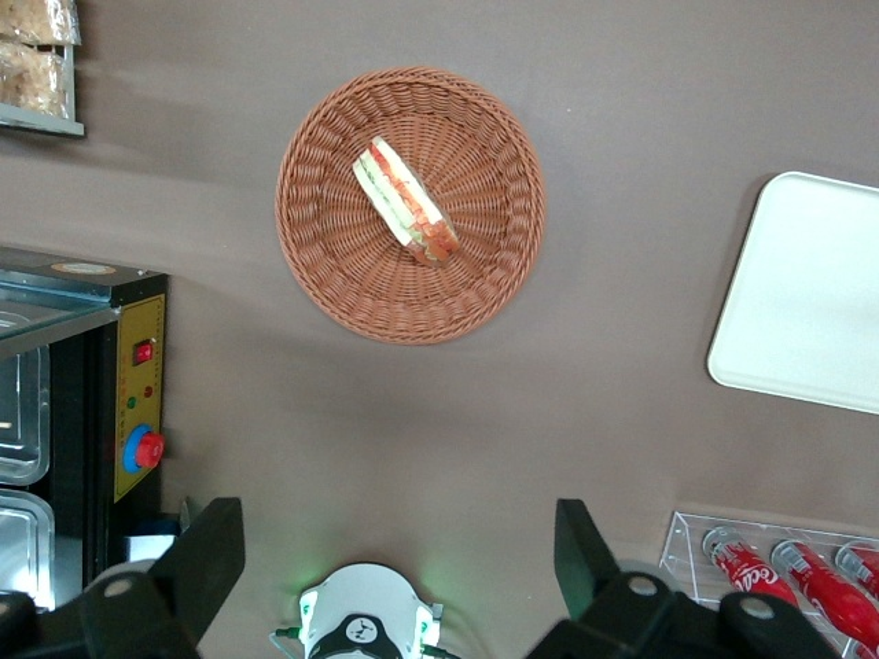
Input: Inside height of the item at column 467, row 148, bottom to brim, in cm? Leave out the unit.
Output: 4.2
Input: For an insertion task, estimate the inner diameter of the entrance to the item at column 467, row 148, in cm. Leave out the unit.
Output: 27.4
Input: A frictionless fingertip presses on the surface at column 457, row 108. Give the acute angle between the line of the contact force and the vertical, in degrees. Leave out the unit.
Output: 59
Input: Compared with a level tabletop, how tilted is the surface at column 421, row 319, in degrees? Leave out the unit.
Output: 46
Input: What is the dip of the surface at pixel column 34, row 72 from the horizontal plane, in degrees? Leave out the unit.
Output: 14
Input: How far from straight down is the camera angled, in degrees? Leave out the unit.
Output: 13
